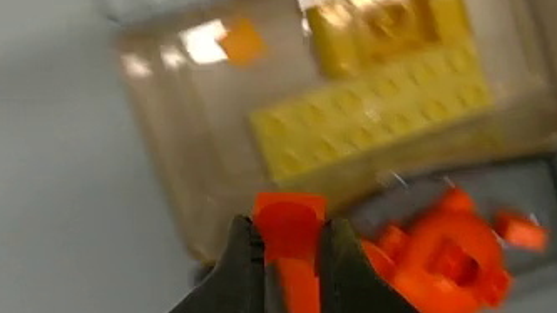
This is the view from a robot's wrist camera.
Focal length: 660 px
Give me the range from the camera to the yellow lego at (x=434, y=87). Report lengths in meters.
Approximately 0.263 meters.
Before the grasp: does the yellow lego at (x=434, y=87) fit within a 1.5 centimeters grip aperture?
No.
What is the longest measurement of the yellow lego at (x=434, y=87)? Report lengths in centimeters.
Probably 9.3 centimeters.
